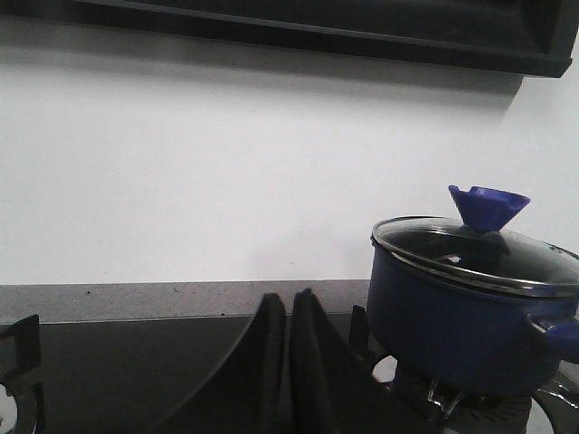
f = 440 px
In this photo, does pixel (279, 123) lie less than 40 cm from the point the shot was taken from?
No.

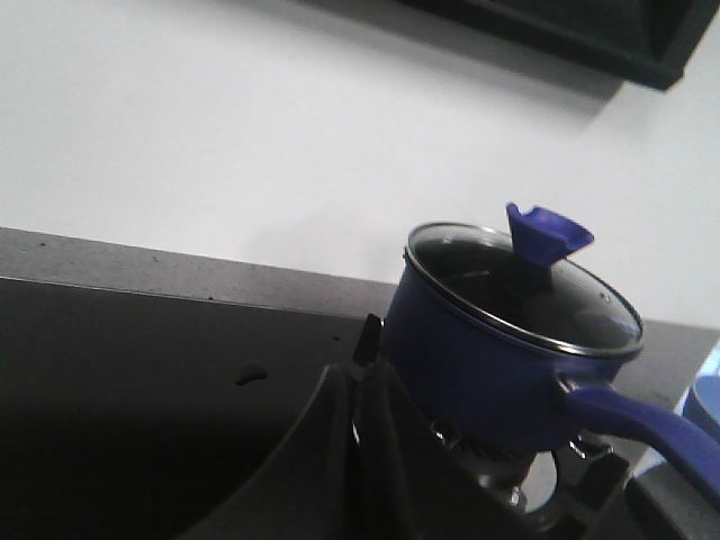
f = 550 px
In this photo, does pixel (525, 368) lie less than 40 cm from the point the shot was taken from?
Yes.

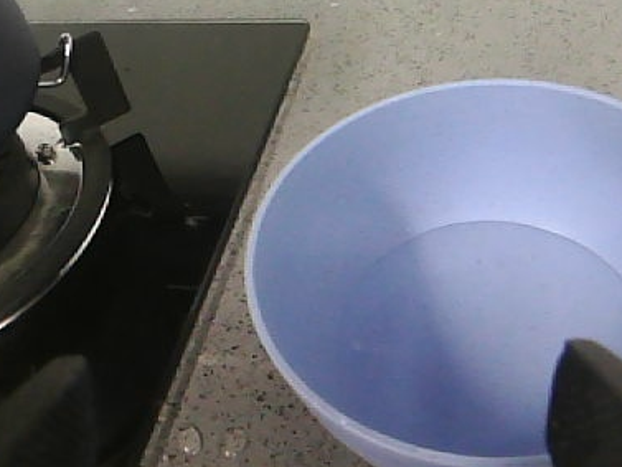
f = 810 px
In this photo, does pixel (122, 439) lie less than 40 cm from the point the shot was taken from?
Yes.

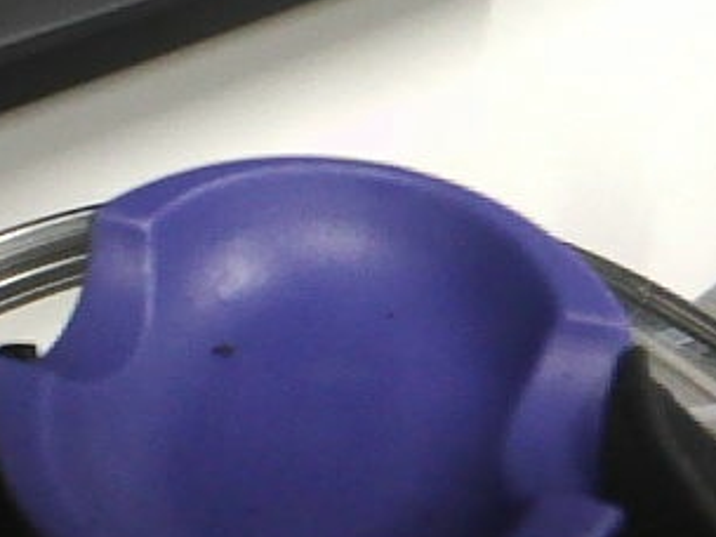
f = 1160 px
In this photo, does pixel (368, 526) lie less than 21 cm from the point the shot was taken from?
Yes.

